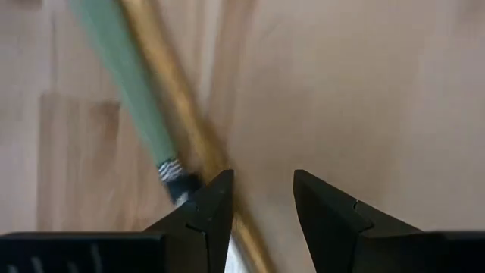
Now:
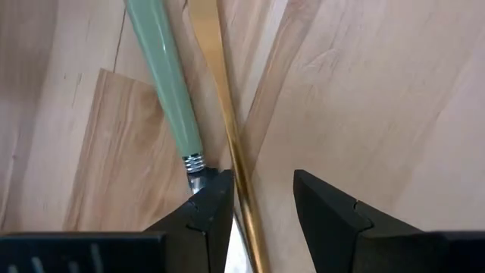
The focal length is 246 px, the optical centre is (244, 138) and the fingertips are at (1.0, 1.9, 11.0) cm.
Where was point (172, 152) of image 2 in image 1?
[135, 167]
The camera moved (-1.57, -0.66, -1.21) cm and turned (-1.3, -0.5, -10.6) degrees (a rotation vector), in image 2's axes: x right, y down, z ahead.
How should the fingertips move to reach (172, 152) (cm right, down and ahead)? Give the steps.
Match in image 1: (135, 167)
Lens distortion: small
Corrected for the turn = (135, 167) rotated by (1.3, 0.5, 10.6) degrees = (135, 141)
Shift in x = 135 - 172 = -37 px
Pixels from centre = 135 - 244 = -109 px
Depth = (focal length × move right - pixels from centre × move ahead) / shift = (246 × (-1.57) - (-109) × (-1.21)) / (-37) = (-386.22 - 131.89) / (-37) = -518.11 / (-37) = 14.0 cm
Right of the camera = (x - centre x) × depth / focal length = (172 - 244) × 14.0 / 246 = -4.1 cm
Down from the camera = (y - centre y) × depth / focal length = (152 - 138) × 14.0 / 246 = 0.8 cm
From the fingertips = (right, down, depth) - fingertips = (-4.1, 0.8, 14.0) - (1.0, 1.9, 11.0) = (-5.1, -1.1, 3.0) cm
Is that point where the fingertips would close? no
